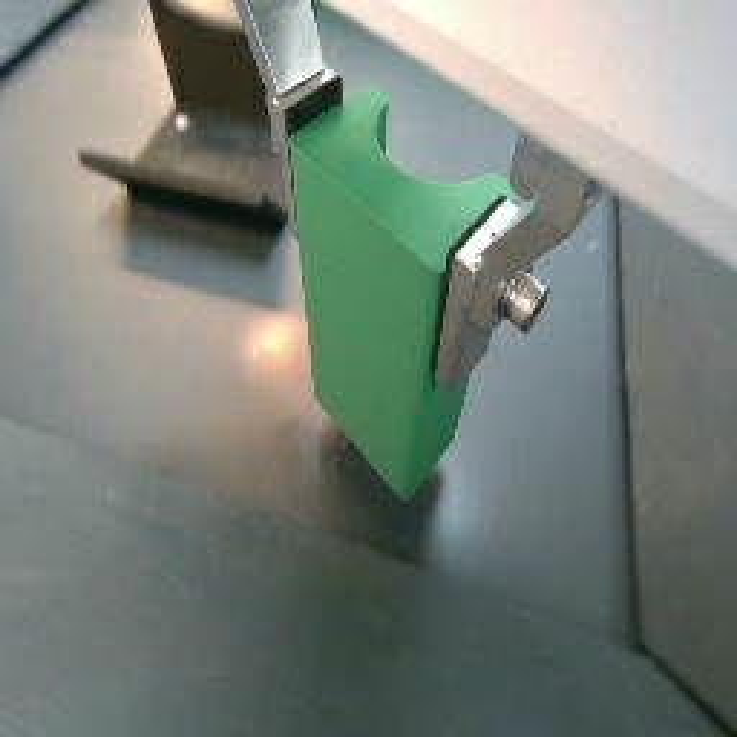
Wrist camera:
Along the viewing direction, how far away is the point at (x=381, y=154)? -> 13.3 cm.
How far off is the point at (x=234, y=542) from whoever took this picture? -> 17.3 cm.
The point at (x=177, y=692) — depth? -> 11.3 cm.
